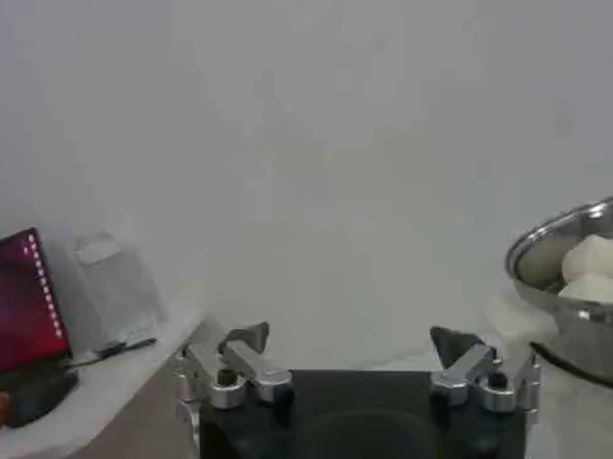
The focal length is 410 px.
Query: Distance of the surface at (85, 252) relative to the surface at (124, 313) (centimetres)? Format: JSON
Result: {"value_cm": 14.4}
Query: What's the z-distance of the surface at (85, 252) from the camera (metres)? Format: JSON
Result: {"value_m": 0.754}
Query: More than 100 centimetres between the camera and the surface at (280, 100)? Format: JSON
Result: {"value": false}
